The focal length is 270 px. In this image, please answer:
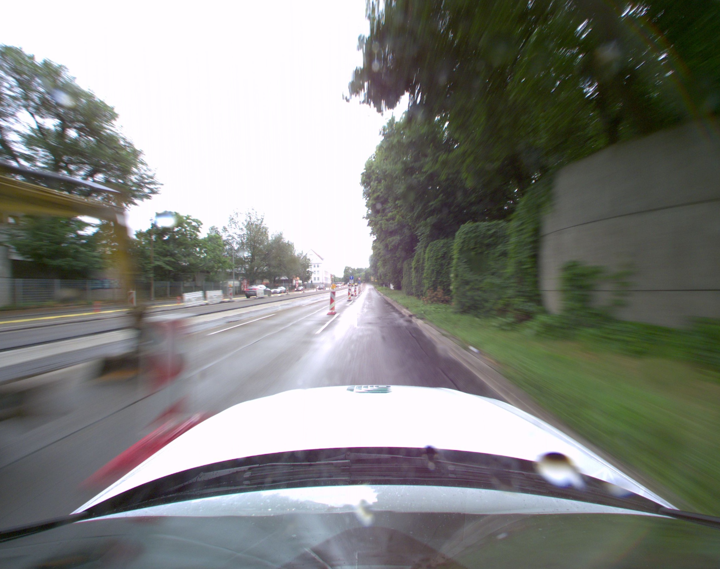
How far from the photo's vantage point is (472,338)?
603 cm

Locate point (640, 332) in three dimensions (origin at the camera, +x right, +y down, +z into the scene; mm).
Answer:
(5003, 897, 4891)

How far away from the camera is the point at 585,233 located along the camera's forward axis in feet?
20.0

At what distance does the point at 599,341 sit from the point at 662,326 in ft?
3.35

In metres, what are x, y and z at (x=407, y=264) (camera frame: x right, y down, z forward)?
(4.66, -2.03, 29.23)

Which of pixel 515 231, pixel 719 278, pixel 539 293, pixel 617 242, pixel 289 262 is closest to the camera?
pixel 719 278

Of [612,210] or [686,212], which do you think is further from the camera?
[612,210]

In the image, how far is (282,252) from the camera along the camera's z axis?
6502cm

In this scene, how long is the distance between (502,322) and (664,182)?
14.4 feet

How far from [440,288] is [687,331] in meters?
12.6

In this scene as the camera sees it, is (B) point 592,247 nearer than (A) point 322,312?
Yes

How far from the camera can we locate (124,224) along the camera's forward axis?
13.9ft

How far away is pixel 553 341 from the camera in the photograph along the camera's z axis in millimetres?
5491

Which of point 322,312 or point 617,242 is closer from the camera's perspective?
point 617,242

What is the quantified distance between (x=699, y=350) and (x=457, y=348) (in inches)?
136

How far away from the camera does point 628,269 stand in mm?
5388

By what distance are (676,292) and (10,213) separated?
962cm

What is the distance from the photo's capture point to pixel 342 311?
50.2 feet

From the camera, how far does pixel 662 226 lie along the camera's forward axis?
16.5ft

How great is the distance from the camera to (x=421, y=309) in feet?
43.2

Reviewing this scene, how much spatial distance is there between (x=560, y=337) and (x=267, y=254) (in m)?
70.0

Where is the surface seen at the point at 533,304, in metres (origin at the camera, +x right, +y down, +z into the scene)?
(4.80, 0.59, 7.68)

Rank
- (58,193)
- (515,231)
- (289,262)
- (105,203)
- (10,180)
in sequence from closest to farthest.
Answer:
(10,180) → (58,193) → (105,203) → (515,231) → (289,262)
